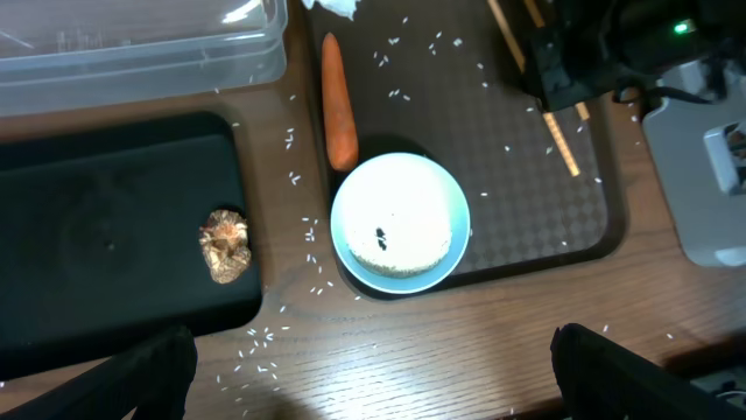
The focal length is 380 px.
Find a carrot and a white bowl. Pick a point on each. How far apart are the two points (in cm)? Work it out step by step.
Carrot: at (338, 109), depth: about 34.8 cm
White bowl: at (394, 163), depth: about 33.2 cm
Gap across the image: about 7.3 cm
Depth gap = 34.8 - 33.2 = 1.6 cm
Distance = sqrt(gap across the image^2 + depth gap^2) = sqrt(7.3^2 + 1.6^2) = 7.5 cm
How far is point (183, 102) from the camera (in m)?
0.362
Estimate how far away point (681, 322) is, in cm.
39.2
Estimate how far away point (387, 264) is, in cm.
35.2
